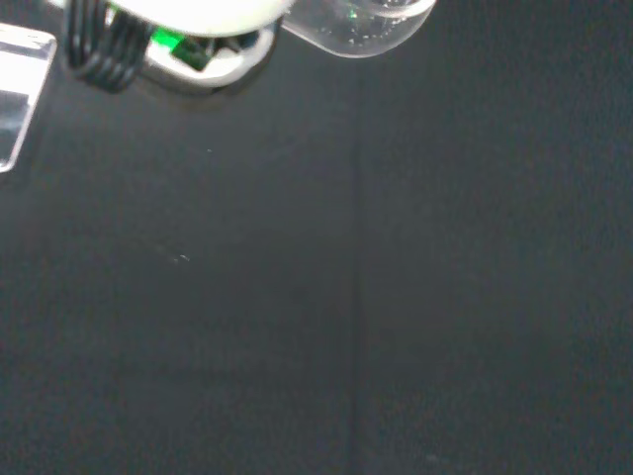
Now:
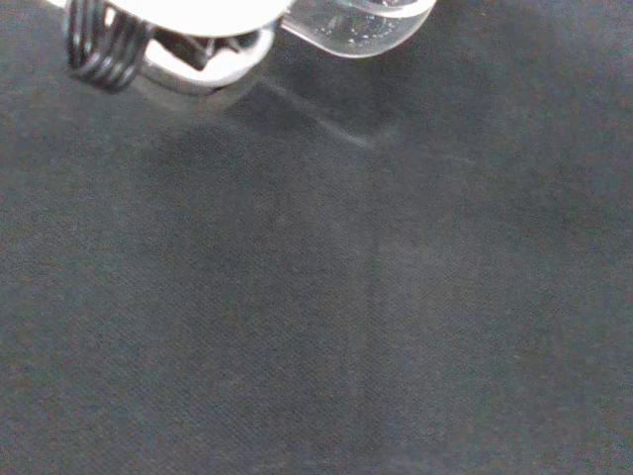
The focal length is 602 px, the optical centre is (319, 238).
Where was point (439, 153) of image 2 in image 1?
[387, 240]
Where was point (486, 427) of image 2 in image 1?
[405, 349]
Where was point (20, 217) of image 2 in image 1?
[227, 272]
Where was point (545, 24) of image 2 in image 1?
[437, 177]
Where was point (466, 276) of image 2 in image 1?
[398, 291]
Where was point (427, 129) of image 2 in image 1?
[382, 229]
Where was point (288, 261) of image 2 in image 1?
[326, 286]
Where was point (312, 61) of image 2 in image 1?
[332, 203]
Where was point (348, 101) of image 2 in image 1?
[348, 219]
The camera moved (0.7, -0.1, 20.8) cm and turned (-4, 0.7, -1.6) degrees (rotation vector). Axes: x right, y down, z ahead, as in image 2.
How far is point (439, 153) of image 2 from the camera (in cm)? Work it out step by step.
Match in image 1: (387, 240)
Lens distortion: small
Corrected for the turn = (387, 240) rotated by (4, -0.7, 1.6) degrees = (380, 200)
Shift in x = 380 - 439 = -59 px
Pixels from centre = 380 - 319 = 61 px
Depth = (focal length · move right - pixels from centre · move ahead) / shift = (602 · 0.7 - 61 · 20.8) / (-59) = (421.4 - 1268.8) / (-59) = -847.4 / (-59) = 14.4 cm
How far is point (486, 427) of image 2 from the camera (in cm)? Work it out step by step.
Match in image 1: (405, 349)
Lens distortion: small
Corrected for the turn = (405, 349) rotated by (4, -0.7, 1.6) degrees = (394, 308)
Shift in y = 308 - 427 = -119 px
Pixels from centre = 308 - 238 = 70 px
Depth = (focal length · move down - pixels from centre · move ahead) / shift = (602 · (-0.1) - 70 · 20.8) / (-119) = (-60.2 - 1456) / (-119) = -1516.2 / (-119) = 12.7 cm
